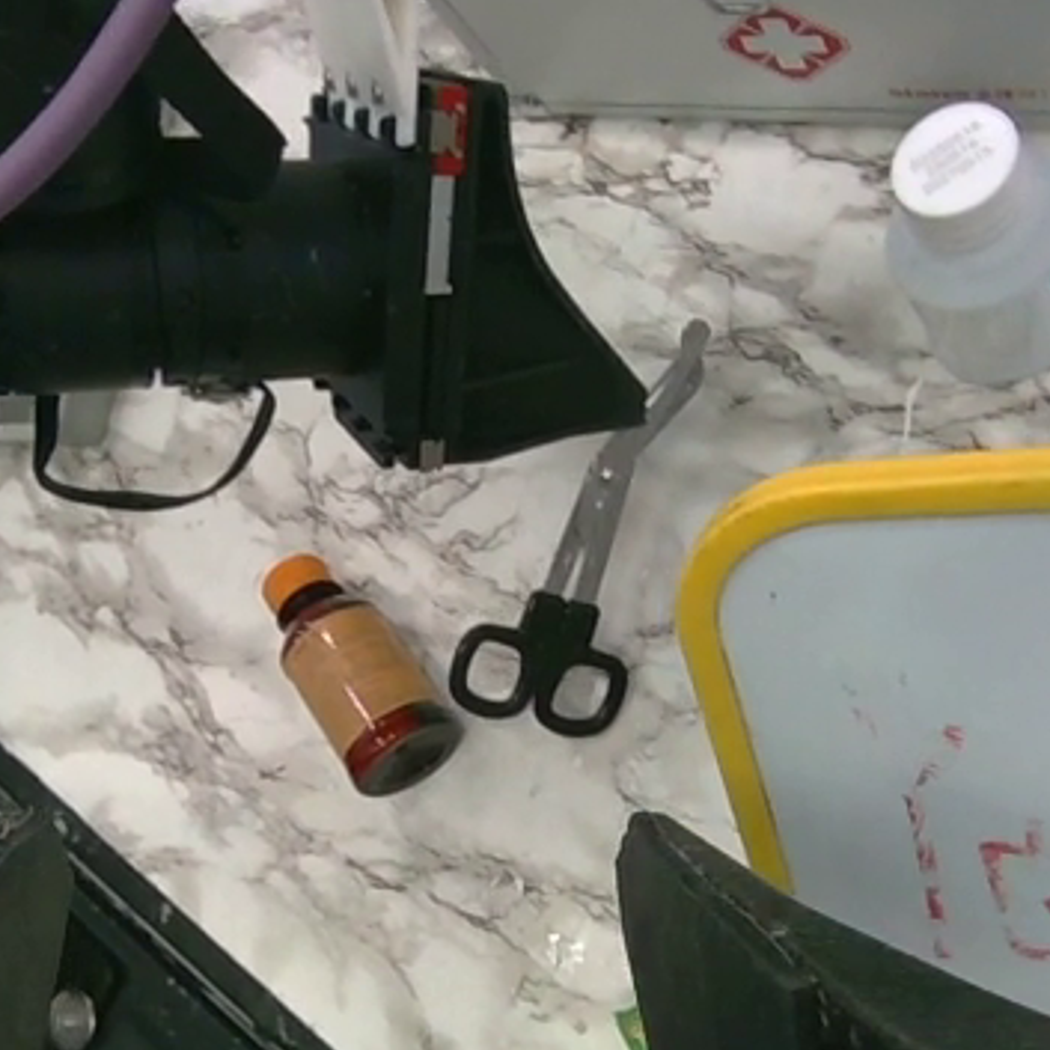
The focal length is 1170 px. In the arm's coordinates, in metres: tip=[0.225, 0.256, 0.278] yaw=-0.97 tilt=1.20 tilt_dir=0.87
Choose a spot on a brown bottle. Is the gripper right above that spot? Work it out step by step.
Brown bottle: pixel (376, 703)
Spot straight below the gripper: (848, 916)
Error right in the picture ≈ -0.146 m
Error up in the picture ≈ 0.081 m
Picture right, in the arm's axes = (cos(yaw), sin(yaw)) = (cos(-0.97), sin(-0.97)) = (0.565, -0.825)
Picture up, in the arm's axes = (-sin(yaw), cos(yaw)) = (0.825, 0.565)
Move = error right × picture right + error up × picture up = -0.146 × (0.565, -0.825) + 0.081 × (0.825, 0.565) = (-0.016, 0.166) m
New position = tip + move = (0.225, 0.256) + (-0.016, 0.166) = (0.209, 0.422) m
Distance to move = √((-0.016)² + 0.166²) = 0.167 m
Lined up (within 0.02 m)? 0.167 ≥ 0.02, so no
